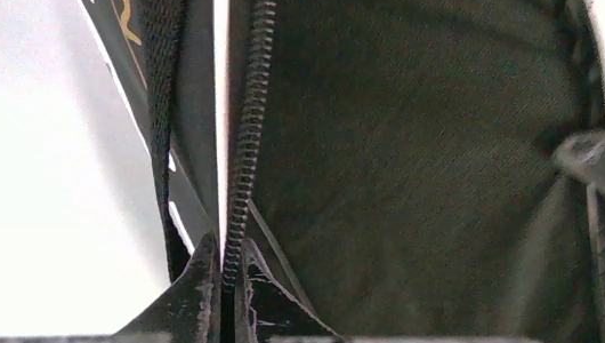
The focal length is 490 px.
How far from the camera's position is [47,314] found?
10.43 inches

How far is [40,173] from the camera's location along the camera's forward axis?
28.3 cm

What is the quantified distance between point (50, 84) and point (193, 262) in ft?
0.801

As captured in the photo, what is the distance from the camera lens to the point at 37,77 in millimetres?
298

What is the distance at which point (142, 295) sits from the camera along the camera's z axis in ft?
0.957

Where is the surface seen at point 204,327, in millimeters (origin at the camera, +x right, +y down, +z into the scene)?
(-16, 26, 79)

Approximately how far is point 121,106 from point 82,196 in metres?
0.067

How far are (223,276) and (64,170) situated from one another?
228mm

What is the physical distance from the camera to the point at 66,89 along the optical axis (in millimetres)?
305

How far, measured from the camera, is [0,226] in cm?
26.5

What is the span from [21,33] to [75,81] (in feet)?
0.151

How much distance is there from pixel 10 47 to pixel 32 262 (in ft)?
0.454

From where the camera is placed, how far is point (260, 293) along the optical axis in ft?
0.315

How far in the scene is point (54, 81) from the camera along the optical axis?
302 millimetres

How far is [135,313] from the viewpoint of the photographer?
0.944 ft

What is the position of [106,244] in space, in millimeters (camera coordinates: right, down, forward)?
(-122, 45, 291)

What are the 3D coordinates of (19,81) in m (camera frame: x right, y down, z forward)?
(-0.179, -0.057, 0.291)
